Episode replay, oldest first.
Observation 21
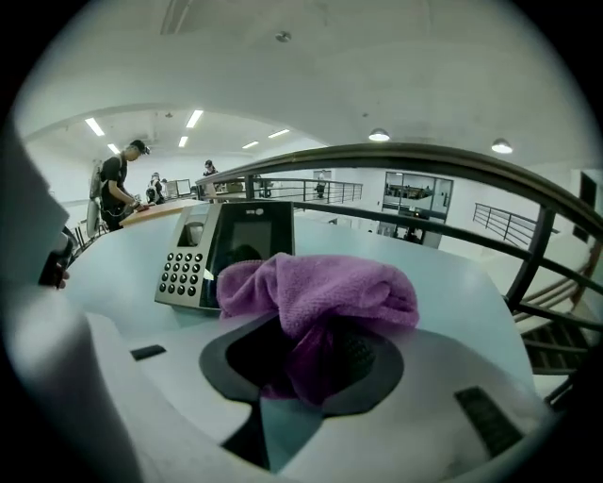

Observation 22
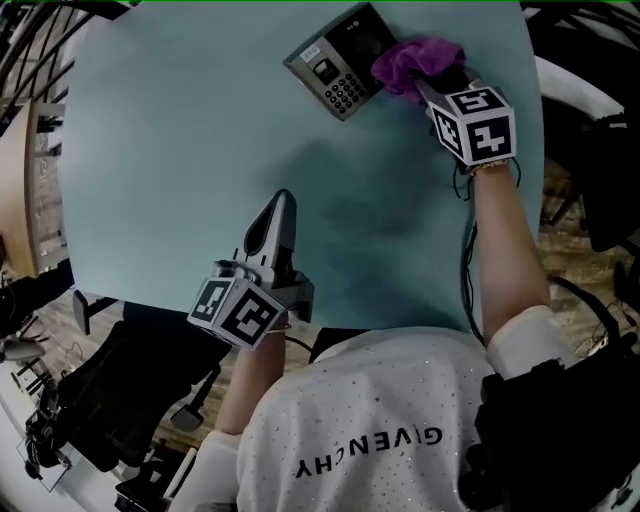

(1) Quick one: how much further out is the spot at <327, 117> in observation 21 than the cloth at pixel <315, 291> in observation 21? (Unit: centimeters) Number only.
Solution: 284.1
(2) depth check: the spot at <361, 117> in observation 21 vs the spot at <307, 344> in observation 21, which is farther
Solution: spot at <361, 117> in observation 21
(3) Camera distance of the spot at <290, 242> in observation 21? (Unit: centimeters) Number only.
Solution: 15.2
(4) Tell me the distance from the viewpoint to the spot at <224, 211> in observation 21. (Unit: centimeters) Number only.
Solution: 16.2
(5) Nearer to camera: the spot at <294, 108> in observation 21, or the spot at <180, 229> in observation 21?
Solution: spot at <180, 229> in observation 21
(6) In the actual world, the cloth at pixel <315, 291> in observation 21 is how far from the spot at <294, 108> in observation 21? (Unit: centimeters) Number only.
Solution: 353.7
